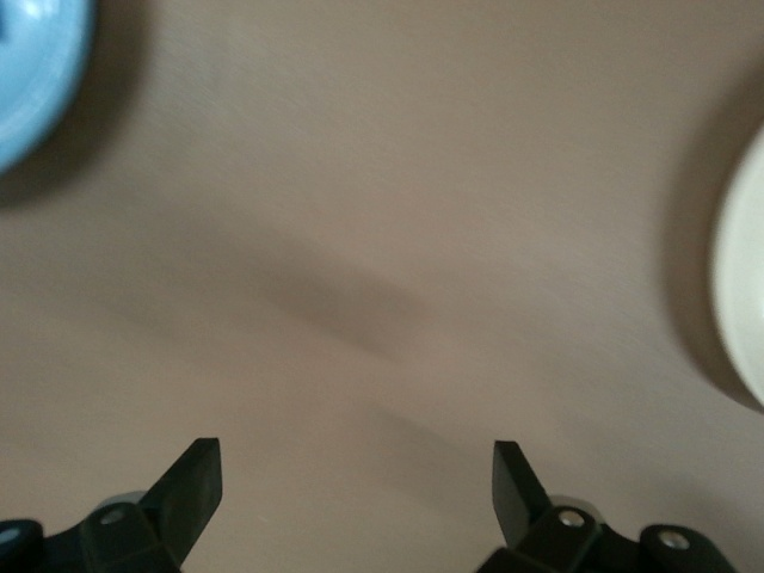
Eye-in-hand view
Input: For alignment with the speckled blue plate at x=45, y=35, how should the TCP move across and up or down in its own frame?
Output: left: 13.5 centimeters and up: 16.9 centimeters
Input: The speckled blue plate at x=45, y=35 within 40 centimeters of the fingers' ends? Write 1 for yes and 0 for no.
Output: 1
